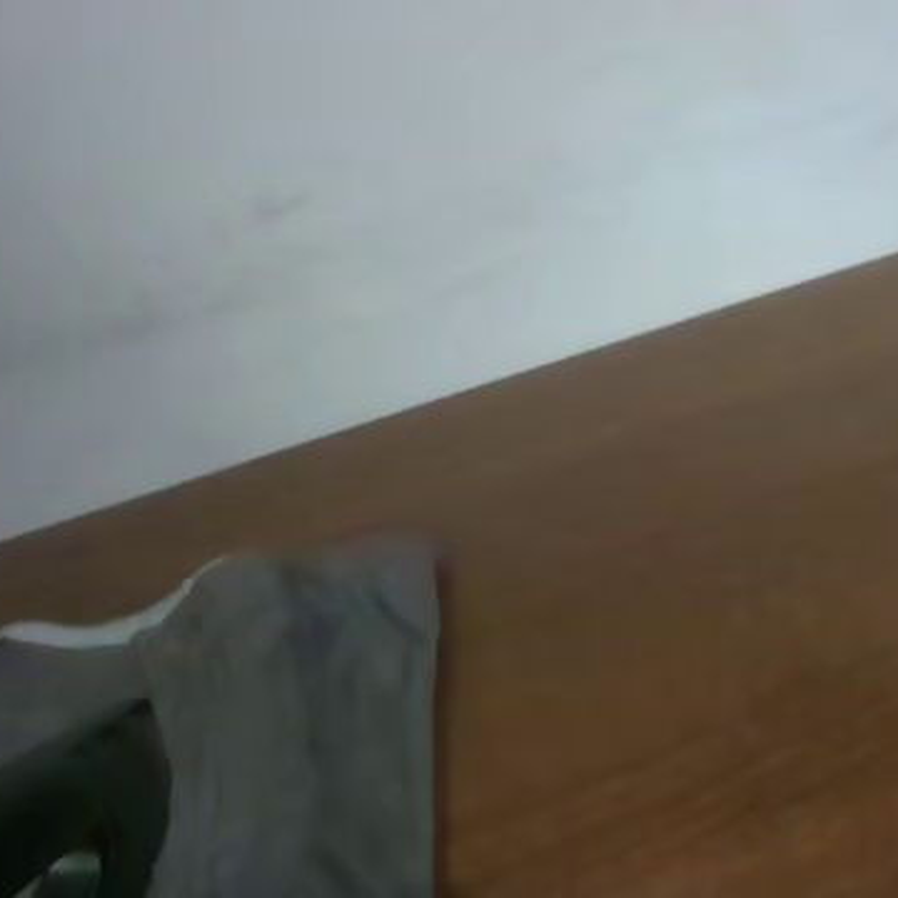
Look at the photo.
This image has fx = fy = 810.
The gap between the jaw tips and the shorts @ (x=275, y=724) is about 9.0 in.
